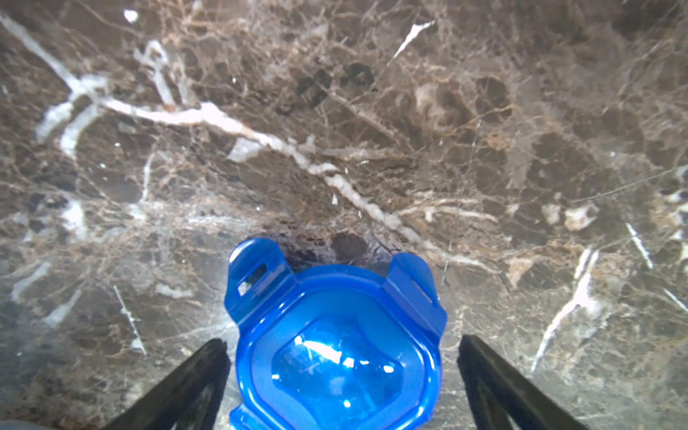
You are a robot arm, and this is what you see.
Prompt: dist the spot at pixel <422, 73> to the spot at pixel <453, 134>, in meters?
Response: around 0.026 m

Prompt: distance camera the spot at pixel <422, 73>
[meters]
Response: around 0.096 m

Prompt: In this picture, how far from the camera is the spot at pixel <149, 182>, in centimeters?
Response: around 9.7 cm

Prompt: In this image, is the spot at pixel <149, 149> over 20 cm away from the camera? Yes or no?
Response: no

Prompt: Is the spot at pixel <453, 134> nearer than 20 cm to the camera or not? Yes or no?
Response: yes

